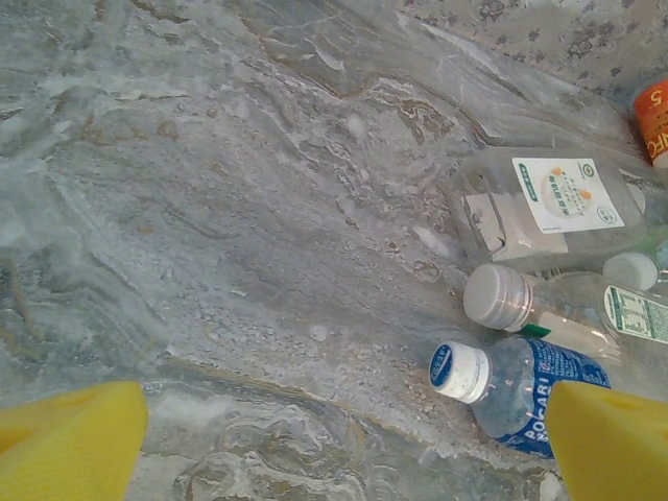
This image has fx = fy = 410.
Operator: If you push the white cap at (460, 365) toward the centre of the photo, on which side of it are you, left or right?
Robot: right
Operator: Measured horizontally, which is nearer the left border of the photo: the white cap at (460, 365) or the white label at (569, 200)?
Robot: the white cap
